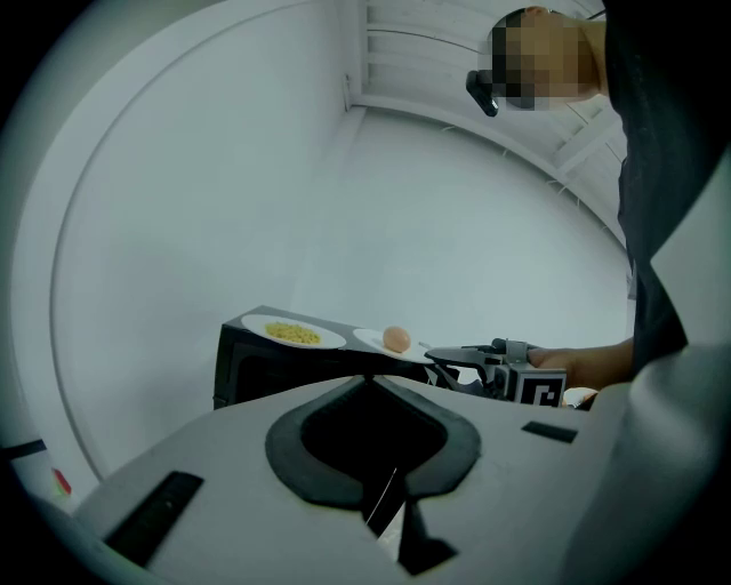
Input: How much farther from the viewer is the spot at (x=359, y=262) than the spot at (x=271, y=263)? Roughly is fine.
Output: approximately 17 centimeters
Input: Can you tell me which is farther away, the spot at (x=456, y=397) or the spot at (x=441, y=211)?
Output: the spot at (x=441, y=211)
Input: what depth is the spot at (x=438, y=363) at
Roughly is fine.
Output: approximately 24 centimeters
